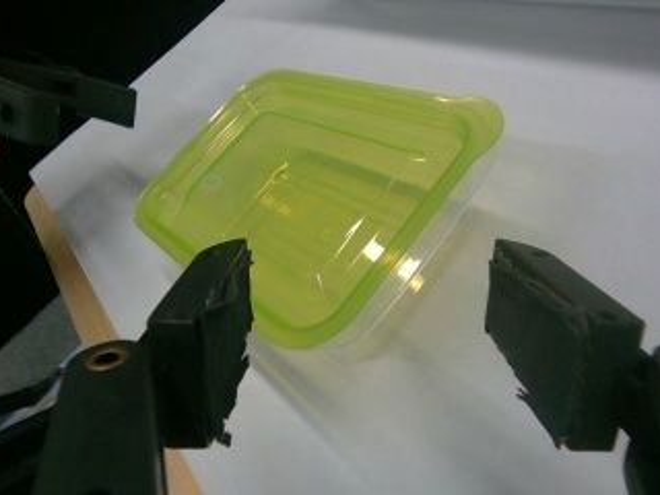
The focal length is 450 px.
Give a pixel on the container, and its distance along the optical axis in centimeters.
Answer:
(316, 196), 24.3 centimeters

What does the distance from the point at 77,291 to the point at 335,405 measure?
0.790 feet

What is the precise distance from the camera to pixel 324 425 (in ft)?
0.572

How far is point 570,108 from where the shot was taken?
207mm

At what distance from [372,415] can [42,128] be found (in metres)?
0.195

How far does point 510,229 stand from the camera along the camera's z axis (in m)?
0.186

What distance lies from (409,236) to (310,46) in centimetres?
24.9

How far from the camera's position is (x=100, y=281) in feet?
0.965

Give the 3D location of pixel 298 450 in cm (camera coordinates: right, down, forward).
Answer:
(-1.2, 7.9, 17.3)

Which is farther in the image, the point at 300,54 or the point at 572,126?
the point at 300,54

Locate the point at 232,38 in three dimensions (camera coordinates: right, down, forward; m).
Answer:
(-0.092, -0.197, 0.420)

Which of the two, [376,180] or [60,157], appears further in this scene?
[60,157]

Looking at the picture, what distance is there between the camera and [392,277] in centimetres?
19.1

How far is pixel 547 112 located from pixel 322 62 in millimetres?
173

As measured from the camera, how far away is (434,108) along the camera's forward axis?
17.0 cm

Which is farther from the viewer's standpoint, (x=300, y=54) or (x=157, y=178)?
(x=300, y=54)

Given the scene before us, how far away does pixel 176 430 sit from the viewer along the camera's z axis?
75 mm

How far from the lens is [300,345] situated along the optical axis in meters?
0.158
